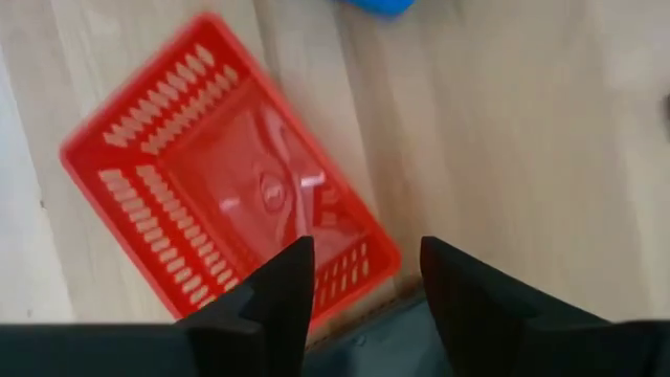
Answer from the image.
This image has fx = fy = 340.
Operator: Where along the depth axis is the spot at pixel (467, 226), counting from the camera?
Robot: 8.0 inches
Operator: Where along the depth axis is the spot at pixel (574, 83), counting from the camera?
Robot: 7.5 inches
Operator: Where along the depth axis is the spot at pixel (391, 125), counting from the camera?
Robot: 8.1 inches
